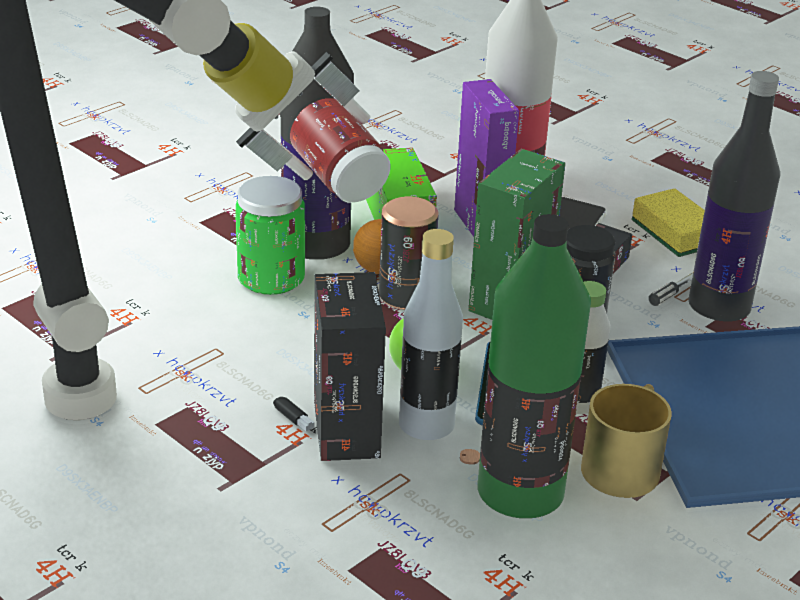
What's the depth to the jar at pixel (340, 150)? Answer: 146 cm
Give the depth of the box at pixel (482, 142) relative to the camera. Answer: 172 cm
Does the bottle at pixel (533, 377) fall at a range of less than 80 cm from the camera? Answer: No
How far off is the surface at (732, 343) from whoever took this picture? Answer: 162 cm
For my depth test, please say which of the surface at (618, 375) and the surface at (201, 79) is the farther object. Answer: The surface at (201, 79)
